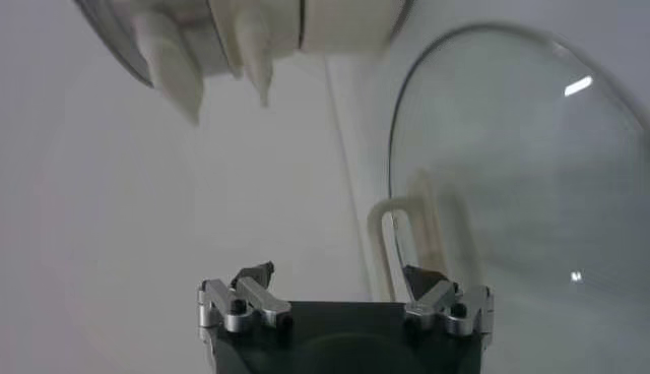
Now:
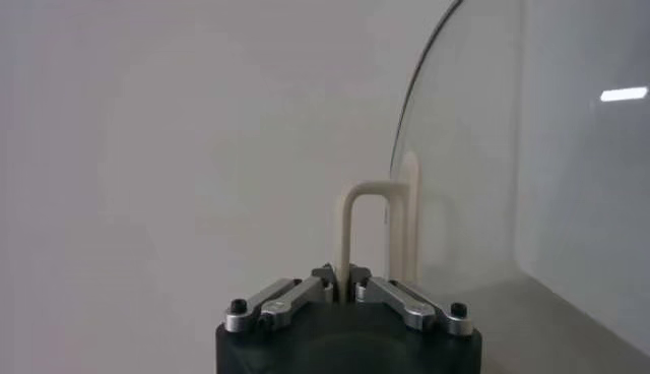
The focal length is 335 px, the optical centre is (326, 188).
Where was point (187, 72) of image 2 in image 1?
[21, 219]
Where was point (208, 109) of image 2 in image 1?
[48, 252]
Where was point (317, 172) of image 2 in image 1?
[172, 298]
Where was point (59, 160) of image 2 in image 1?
out of view
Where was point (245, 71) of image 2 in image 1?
[86, 210]
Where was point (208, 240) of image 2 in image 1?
out of view
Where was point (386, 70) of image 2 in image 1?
[228, 190]
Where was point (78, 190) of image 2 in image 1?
out of view
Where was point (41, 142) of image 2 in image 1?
out of view
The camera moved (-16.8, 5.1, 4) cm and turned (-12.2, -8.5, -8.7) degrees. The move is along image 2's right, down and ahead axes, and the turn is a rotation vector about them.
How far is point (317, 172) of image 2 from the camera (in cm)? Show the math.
Same point in image 1: (172, 298)
Lens distortion: small
Without the rotation = (172, 298) rotated by (12.2, 8.5, 8.7) degrees = (225, 201)
Parallax in x = 225 - 317 = -92 px
Pixels from centre = 225 - 326 = -101 px
Depth = (focal length * move right - pixels from centre * move ahead) / parallax = (335 * (-16.8) - (-101) * 4) / (-92) = (-5628 - (-404)) / (-92) = -5224 / (-92) = 56.8 cm
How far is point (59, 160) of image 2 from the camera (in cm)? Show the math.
Same point in image 1: out of view, so can't triangulate
Depth by eye: about 56.8 cm
